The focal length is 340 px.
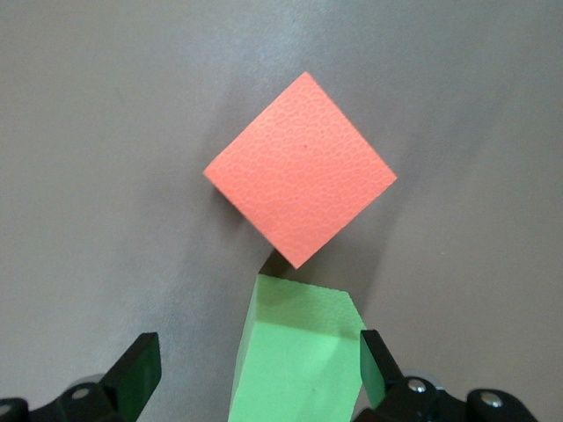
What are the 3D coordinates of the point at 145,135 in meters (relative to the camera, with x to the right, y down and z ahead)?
(-0.079, -0.044, 0.194)

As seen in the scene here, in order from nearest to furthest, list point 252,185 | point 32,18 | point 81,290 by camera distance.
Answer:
point 252,185, point 32,18, point 81,290

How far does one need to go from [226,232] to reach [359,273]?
88 mm

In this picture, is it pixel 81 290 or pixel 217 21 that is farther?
pixel 81 290

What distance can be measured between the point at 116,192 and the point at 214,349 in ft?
0.385

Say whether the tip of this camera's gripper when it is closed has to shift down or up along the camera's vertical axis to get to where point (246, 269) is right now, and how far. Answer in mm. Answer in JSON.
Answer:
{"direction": "up", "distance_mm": 24}

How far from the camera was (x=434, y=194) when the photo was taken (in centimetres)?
20.9

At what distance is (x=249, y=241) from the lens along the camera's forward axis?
0.210m

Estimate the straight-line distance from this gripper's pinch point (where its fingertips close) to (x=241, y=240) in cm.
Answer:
6.4

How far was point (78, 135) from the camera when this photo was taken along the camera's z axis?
192mm

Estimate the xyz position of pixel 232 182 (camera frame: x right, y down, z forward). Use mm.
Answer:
(-21, -12, 139)

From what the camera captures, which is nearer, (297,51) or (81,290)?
(297,51)

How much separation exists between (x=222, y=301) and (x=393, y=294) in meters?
0.111

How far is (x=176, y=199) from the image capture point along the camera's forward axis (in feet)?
0.665

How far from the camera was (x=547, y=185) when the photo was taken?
8.28 inches

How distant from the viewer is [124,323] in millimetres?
217

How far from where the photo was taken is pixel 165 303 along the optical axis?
0.708 ft

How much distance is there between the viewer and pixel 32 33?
18.1cm

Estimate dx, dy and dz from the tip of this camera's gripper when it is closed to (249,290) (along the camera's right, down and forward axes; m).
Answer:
(-0.011, -0.010, 0.053)

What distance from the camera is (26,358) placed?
0.219 meters

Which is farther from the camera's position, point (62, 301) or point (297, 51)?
point (62, 301)

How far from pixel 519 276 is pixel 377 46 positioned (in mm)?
173

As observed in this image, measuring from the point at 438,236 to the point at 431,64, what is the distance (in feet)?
0.337

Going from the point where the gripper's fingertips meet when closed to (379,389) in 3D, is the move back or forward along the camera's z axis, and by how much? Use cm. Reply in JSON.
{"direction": "back", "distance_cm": 4.5}

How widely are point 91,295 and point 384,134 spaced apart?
0.206 meters

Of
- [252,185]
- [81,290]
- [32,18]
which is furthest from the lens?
[81,290]

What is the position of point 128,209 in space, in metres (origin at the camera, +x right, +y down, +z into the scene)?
(-0.092, -0.002, 0.203)
